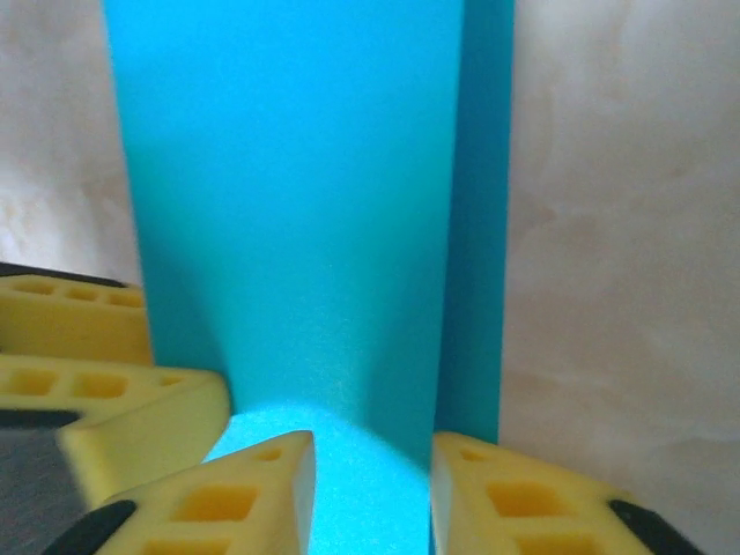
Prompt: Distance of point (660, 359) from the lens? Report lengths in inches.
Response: 3

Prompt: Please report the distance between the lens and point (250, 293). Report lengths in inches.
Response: 4

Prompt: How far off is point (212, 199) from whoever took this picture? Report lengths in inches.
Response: 4

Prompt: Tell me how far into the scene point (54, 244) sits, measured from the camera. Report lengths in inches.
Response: 8

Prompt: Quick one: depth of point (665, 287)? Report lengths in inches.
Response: 3

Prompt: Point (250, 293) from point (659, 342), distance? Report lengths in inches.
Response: 3

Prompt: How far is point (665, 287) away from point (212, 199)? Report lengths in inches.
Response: 3

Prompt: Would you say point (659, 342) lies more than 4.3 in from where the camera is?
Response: no

